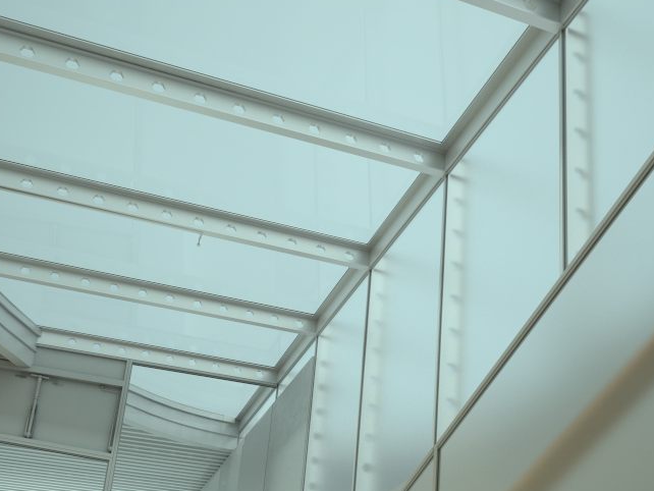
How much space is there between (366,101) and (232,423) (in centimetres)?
548

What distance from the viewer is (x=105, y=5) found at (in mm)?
6540

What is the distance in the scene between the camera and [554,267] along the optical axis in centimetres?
528

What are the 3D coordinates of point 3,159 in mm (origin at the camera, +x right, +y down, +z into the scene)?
(-2761, -675, 8077)

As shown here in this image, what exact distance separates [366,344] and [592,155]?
369 cm

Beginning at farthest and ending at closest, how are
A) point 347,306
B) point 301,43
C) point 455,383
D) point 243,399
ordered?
point 243,399 → point 347,306 → point 301,43 → point 455,383

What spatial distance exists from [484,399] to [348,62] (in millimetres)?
5017

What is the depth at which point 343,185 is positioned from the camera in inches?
321

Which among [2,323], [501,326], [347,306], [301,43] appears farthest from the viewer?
[2,323]

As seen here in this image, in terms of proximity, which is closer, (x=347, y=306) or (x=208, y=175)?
(x=208, y=175)

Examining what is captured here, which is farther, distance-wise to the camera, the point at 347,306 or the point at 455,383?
the point at 347,306

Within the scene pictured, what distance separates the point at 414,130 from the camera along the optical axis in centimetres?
746

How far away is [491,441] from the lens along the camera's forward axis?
202 cm

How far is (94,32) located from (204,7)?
84 cm

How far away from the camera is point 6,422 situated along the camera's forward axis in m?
10.4

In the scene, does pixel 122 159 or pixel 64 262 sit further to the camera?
pixel 64 262

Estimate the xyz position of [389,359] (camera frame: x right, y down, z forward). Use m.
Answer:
(0.55, 0.98, 7.68)

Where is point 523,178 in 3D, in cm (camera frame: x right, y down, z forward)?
(132, -43, 608)

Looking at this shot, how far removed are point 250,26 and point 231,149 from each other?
1375mm

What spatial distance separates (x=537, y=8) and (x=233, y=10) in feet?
6.64

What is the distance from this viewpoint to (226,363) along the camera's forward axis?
1164 centimetres

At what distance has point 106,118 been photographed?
7536 mm

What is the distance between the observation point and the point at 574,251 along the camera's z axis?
201 inches
